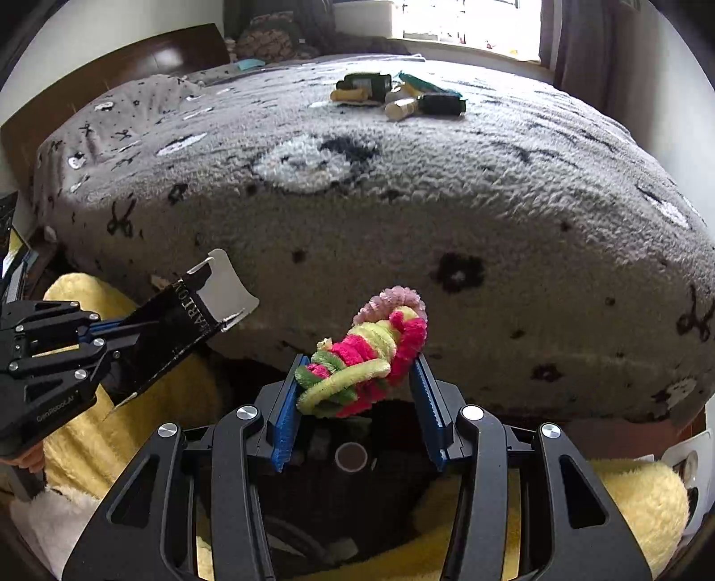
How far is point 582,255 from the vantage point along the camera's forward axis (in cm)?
12.5

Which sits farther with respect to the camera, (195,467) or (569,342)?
(569,342)

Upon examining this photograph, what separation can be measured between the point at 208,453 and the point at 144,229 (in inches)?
10.44

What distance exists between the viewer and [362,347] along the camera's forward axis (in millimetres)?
107

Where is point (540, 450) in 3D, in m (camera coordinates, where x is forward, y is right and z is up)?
(0.056, 0.052, -0.045)

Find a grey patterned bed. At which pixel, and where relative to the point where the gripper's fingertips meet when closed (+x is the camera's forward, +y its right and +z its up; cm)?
(447, 188), offset (2.4, 5.4, 10.1)

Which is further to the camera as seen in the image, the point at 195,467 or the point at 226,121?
the point at 226,121

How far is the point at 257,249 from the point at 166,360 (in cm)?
9.9

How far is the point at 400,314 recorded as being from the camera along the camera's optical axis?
122mm

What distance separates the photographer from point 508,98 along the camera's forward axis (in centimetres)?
35.1

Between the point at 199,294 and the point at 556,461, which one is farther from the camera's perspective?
the point at 199,294

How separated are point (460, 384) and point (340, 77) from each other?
0.660 meters

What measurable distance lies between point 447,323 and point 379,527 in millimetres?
386

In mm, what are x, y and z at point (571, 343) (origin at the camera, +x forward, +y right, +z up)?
(149, 151, -35)

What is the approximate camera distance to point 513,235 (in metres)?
0.140

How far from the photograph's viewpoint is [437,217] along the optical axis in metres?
0.152

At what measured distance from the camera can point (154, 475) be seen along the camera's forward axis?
48 millimetres

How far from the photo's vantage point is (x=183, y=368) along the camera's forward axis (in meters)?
0.335
